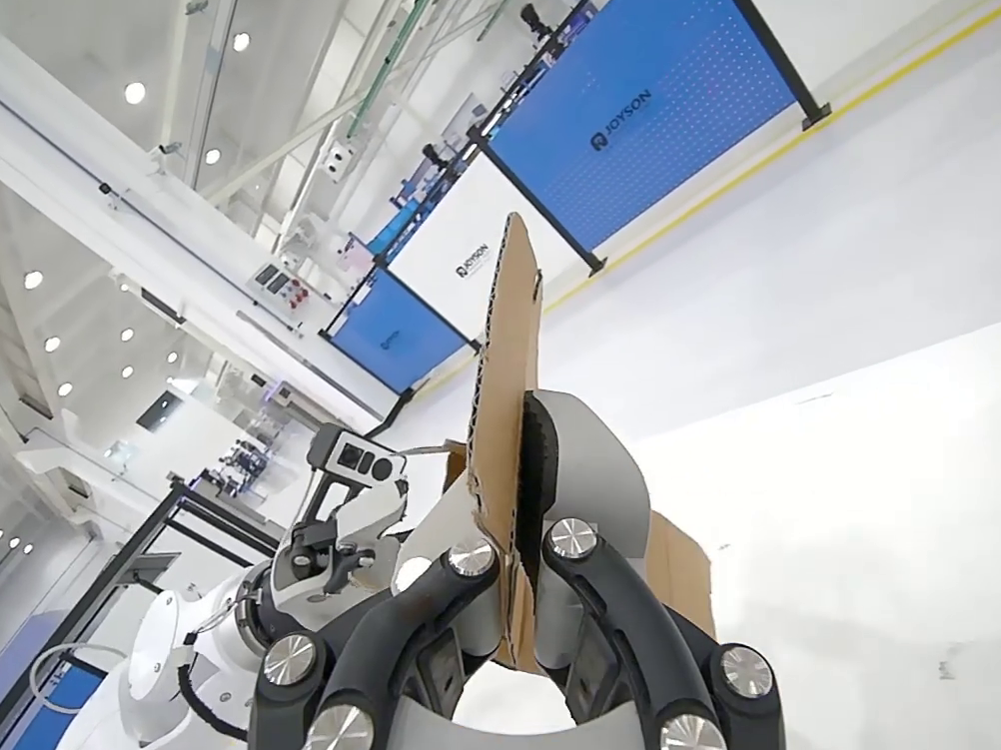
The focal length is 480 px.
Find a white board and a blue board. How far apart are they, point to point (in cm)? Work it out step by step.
White board: at (446, 264), depth ≈ 363.0 cm
Blue board: at (667, 77), depth ≈ 233.0 cm
Gap in the image plane ≈ 146.9 cm
Depth gap = 363.0 - 233.0 = 130.0 cm
Straight-line distance = √(gap in the image plane² + depth gap²) = √(146.9² + 130.0²) = 196.2 cm
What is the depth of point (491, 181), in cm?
307.7
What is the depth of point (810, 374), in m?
1.338
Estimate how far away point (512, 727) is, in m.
0.429
